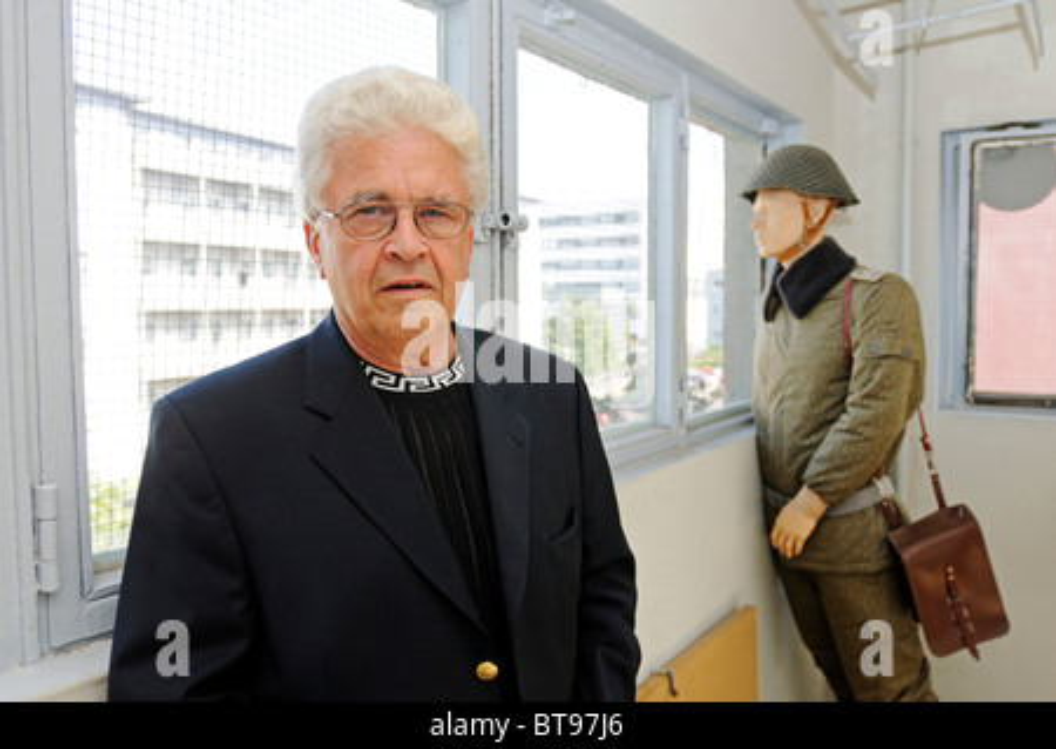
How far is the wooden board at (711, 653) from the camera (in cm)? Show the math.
Endpoints: (636, 689), (758, 689)
True size ≈ 30.7 cm
Size in pixels = 758 - 636 = 122 px
Focal length ≈ 810 px
Distance from the camera = focal length × true size / size in pixels = 810 × 30.7 / 122 = 203.8 cm
